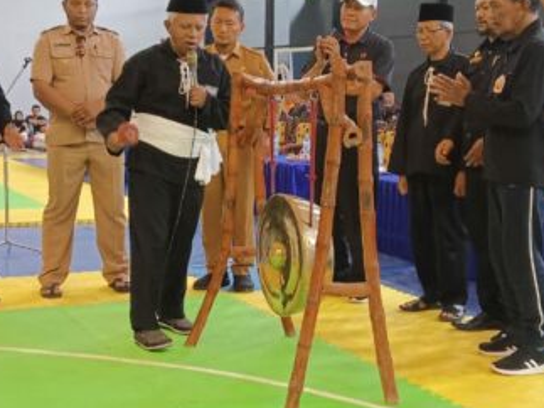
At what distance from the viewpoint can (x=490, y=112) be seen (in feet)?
12.4

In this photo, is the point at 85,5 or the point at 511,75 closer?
the point at 511,75

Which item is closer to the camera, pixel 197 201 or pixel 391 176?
pixel 197 201

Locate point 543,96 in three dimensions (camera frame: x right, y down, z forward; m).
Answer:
(1.13, -0.45, 3.74)

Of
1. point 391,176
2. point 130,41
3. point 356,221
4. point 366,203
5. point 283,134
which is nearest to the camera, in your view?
point 366,203

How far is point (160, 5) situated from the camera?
17.2m

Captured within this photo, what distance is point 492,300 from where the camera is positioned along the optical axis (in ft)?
14.7

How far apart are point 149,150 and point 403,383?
5.06ft

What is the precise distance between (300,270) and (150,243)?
2.93 feet

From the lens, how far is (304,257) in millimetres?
3469

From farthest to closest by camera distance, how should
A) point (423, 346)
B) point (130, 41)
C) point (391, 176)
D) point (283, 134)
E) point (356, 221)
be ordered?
point (130, 41)
point (283, 134)
point (391, 176)
point (356, 221)
point (423, 346)

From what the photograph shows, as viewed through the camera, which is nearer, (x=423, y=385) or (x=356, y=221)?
(x=423, y=385)

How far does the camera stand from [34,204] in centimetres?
930

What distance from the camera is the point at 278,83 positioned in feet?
11.9

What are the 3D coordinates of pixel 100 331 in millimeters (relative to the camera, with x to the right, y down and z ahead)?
(-846, 626, 4408)

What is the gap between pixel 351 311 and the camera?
4897mm

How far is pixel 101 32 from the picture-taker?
18.1 feet

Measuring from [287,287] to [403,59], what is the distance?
37.9 ft

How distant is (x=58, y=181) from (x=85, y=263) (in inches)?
48.6

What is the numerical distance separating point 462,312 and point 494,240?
869mm

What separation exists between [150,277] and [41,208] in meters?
5.32

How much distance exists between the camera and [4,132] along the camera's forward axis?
5.06 metres

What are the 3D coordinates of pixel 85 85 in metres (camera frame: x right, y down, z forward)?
(-1.11, -0.71, 5.32)
